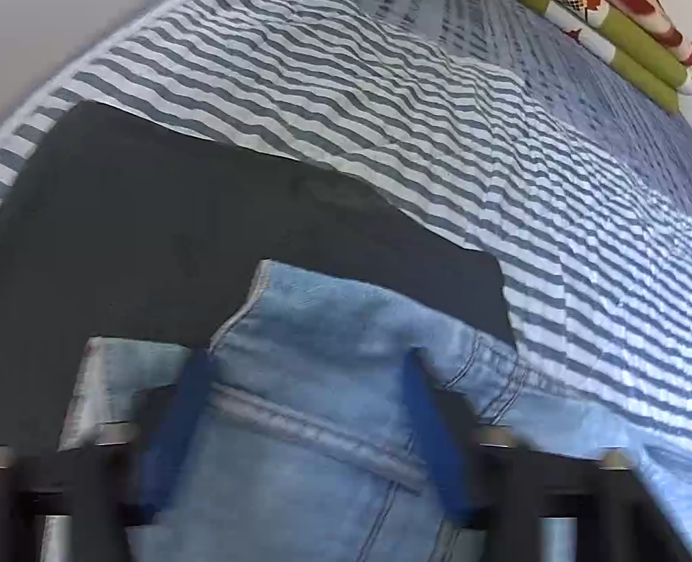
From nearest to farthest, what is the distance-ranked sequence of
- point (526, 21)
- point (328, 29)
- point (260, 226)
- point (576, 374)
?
point (260, 226), point (576, 374), point (328, 29), point (526, 21)

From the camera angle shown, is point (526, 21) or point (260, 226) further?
point (526, 21)

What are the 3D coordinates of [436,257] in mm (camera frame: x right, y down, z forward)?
(53, -13, 241)

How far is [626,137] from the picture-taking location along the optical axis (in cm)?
65.6

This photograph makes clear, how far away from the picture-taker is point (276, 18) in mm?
383

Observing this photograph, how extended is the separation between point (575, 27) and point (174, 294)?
51.34 inches

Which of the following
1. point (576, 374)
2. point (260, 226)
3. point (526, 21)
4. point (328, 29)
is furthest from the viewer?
point (526, 21)

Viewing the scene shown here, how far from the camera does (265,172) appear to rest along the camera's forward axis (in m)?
0.226

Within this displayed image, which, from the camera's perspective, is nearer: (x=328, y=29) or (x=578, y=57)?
(x=328, y=29)

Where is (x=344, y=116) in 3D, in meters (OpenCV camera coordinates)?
(0.000, -0.138, 0.335)

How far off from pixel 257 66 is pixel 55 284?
26.6 centimetres

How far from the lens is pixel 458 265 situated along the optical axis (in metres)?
0.246

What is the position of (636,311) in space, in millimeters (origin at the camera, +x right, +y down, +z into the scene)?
(301, 39, 360)

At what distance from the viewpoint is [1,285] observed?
5.48 inches

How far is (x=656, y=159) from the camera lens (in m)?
0.678

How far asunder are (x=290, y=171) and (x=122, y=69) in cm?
18.5

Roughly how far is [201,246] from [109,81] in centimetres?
19.3

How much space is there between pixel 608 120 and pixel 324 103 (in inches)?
25.09

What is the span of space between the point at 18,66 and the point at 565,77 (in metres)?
0.870

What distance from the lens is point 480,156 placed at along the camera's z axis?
14.89 inches

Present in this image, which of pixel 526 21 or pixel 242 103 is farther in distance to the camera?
pixel 526 21

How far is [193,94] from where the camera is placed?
285 millimetres

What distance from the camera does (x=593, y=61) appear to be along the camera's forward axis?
0.898m
